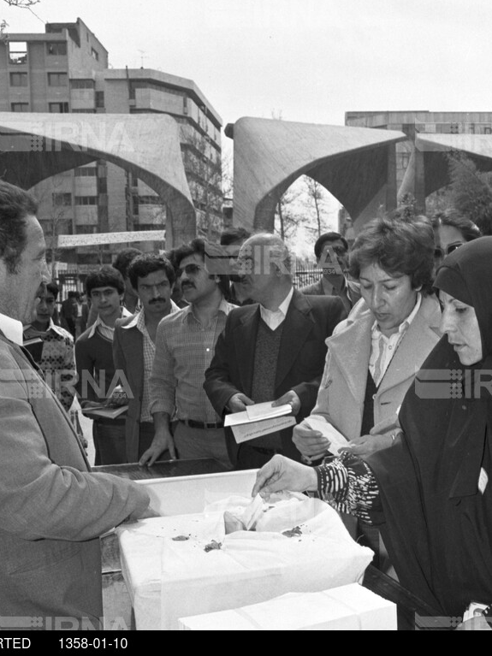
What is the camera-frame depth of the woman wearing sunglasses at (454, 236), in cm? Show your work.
Edges: (436, 255), (479, 228)
True size across the line of sight ≈ 28.8 cm
Size in pixels = √((479 − 436)² + (255 − 228)²) = 51 px
Focal length ≈ 770 px
Distance from the camera = focal length × true size / size in pixels = 770 × 28.8 / 51 = 434.8 cm
